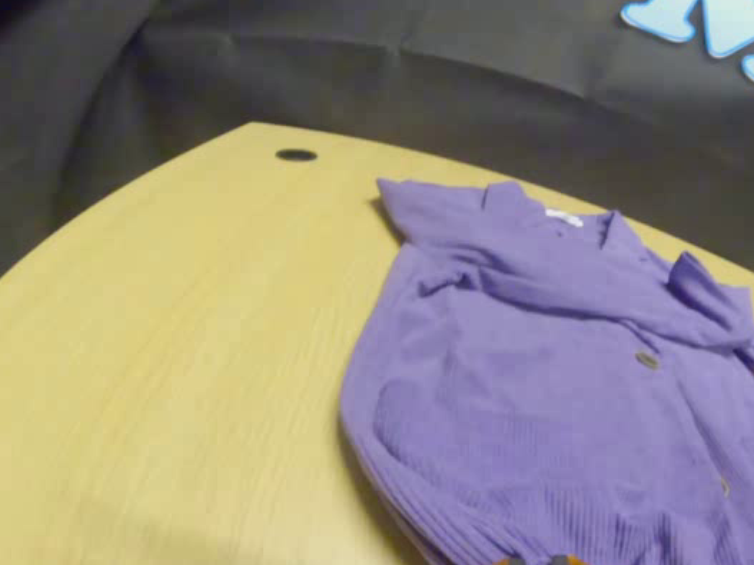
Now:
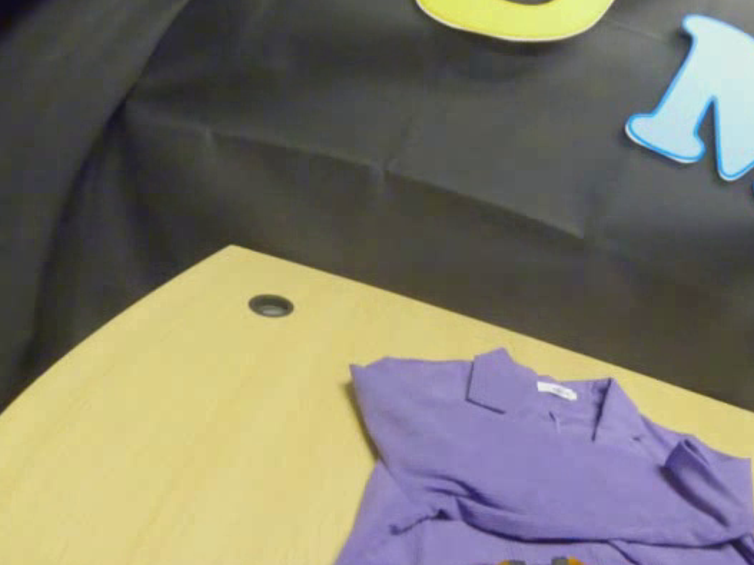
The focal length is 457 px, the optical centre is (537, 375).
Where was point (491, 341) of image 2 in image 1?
[502, 179]
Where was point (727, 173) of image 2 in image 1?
[716, 52]
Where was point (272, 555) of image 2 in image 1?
[306, 308]
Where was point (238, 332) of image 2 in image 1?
[263, 174]
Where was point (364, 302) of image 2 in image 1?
[381, 156]
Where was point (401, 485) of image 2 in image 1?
[428, 254]
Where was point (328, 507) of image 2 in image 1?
[360, 276]
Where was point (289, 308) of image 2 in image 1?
[313, 156]
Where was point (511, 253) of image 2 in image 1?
[518, 113]
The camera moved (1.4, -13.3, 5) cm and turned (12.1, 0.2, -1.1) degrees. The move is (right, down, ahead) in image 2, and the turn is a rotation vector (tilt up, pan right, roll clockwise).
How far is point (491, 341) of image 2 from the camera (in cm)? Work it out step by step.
In image 1: (502, 179)
Lens distortion: too large to triangulate
Estimated depth ≈ 67.2 cm
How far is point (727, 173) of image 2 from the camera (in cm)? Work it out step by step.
In image 1: (716, 52)
Lens distortion: too large to triangulate
Estimated depth ≈ 59.7 cm
